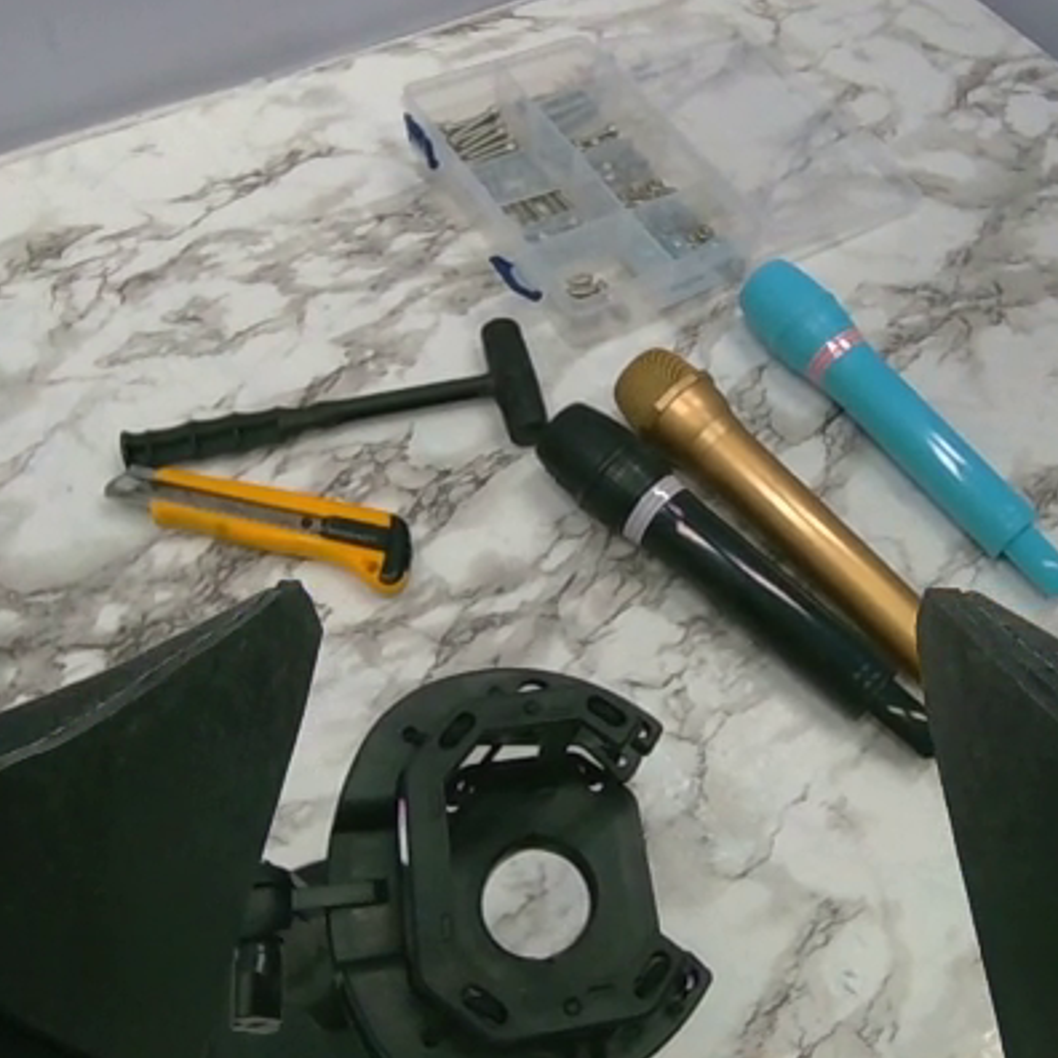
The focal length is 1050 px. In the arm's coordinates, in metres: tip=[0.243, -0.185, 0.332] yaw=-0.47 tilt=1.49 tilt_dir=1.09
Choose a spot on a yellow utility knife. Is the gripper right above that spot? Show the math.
Yellow utility knife: at (367, 541)
Going straight down, the gripper lands at: (543, 1004)
Gap right in the picture ≈ -0.094 m
Gap up in the picture ≈ 0.188 m
Picture right, in the arm's axes = (cos(yaw), sin(yaw)) = (cos(-0.47), sin(-0.47)) = (0.892, -0.453)
Picture up, in the arm's axes = (-sin(yaw), cos(yaw)) = (0.453, 0.892)
Move = gap right · picture right + gap up · picture up = -0.094 · (0.892, -0.453) + 0.188 · (0.453, 0.892) = (0.001, 0.210) m
New position = tip + move = (0.243, -0.185) + (0.001, 0.210) = (0.244, 0.025) m
Length of the move = √(0.001² + 0.210²) = 0.210 m
Lined up (within 0.02 m)? 0.210 ≥ 0.02, so no
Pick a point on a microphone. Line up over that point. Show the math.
Microphone: at (794, 313)
Going straight down, the gripper lands at: (543, 1004)
Gap right in the picture ≈ 0.111 m
Gap up in the picture ≈ 0.338 m
Picture right, in the arm's axes = (cos(yaw), sin(yaw)) = (cos(-0.47), sin(-0.47)) = (0.892, -0.453)
Picture up, in the arm's axes = (-sin(yaw), cos(yaw)) = (0.453, 0.892)
Move = gap right · picture right + gap up · picture up = 0.111 · (0.892, -0.453) + 0.338 · (0.453, 0.892) = (0.252, 0.251) m
New position = tip + move = (0.243, -0.185) + (0.252, 0.251) = (0.495, 0.066) m
Length of the move = √(0.252² + 0.251²) = 0.356 m
Lined up already (within 0.02 m)? 0.356 ≥ 0.02, so no
